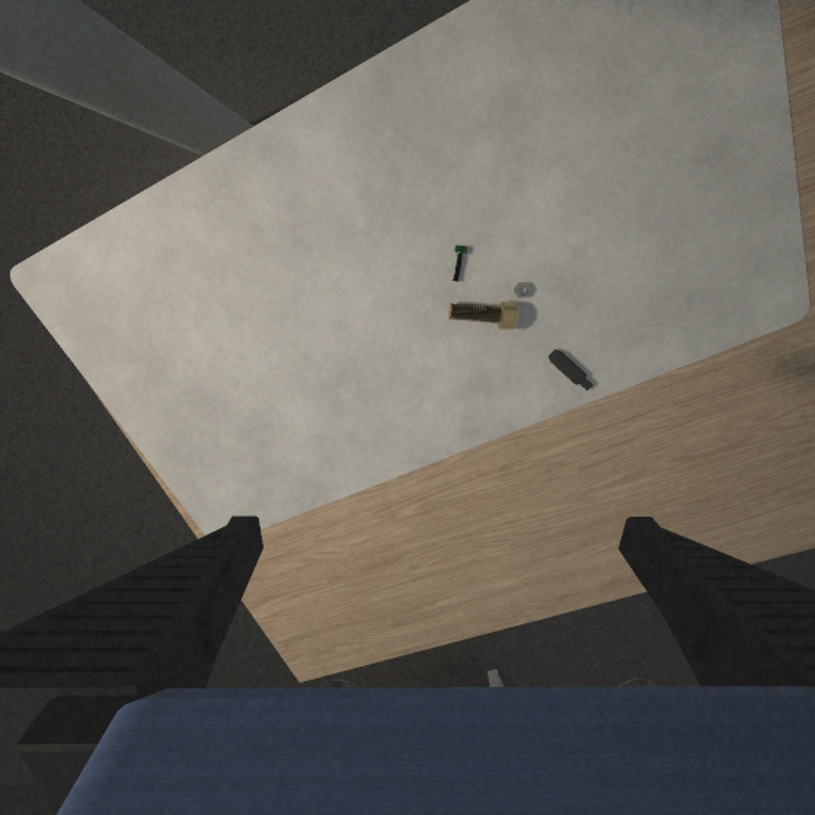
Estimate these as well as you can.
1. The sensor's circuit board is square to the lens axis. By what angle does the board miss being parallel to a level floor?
Approx. 22 deg.
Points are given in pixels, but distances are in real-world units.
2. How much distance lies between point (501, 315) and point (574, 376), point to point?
Approx. 96 mm.
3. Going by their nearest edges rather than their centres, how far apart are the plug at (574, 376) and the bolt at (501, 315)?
Approx. 48 mm.
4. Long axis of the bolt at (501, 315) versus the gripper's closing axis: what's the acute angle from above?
Approx. 4 deg.
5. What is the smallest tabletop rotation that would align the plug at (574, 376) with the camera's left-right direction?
Approx. 40 deg.
